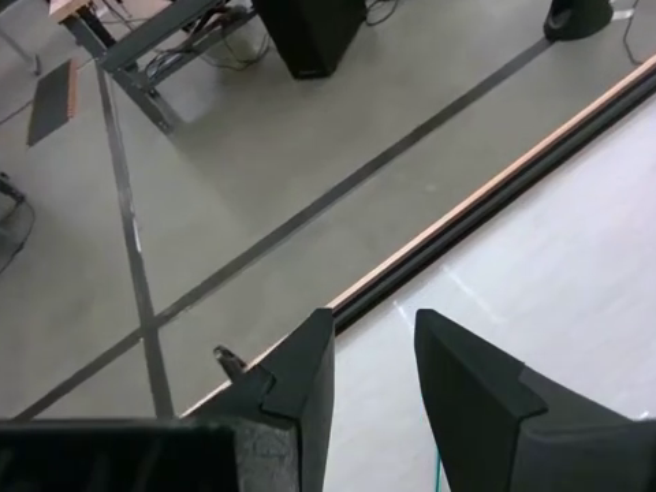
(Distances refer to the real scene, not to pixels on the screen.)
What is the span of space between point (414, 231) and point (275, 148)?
98.5 cm

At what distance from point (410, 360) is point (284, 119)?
6.951ft

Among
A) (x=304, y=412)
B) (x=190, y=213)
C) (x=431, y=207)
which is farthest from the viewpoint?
(x=190, y=213)

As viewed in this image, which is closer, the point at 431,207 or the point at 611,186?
the point at 611,186

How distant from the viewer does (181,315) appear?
1.836 m

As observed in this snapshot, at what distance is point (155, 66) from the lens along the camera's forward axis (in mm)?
2738

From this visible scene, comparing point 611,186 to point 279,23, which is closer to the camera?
point 611,186

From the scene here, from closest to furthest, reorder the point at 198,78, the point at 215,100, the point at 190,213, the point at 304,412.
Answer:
the point at 304,412, the point at 190,213, the point at 215,100, the point at 198,78

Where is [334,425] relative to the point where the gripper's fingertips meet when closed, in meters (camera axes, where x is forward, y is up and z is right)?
(0.315, -0.153, -0.006)

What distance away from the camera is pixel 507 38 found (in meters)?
2.041

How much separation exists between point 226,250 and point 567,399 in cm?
195.1

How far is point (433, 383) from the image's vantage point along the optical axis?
8.9 cm

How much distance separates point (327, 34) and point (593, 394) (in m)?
2.374

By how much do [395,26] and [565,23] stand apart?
931mm

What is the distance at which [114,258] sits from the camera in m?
2.266

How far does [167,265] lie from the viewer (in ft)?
6.762

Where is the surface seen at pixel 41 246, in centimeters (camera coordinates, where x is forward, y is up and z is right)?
(264.3, -0.5, -170.2)

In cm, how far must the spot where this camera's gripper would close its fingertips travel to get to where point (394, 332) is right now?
35.7

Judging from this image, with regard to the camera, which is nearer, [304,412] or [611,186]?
[304,412]

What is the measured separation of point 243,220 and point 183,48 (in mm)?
1301

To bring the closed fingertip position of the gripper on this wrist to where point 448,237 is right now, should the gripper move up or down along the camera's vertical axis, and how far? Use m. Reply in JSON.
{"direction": "up", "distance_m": 0.030}

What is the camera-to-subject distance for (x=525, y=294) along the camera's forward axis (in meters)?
0.420

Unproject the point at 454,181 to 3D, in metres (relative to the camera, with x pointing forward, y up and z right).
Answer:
(1.663, 0.244, 0.476)

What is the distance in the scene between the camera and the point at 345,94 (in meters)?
2.282

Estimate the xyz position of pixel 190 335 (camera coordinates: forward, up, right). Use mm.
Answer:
(1745, -352, -540)

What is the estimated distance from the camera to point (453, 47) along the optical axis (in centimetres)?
216.5

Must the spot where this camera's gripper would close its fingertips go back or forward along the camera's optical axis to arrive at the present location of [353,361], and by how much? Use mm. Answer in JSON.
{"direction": "forward", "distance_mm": 347}
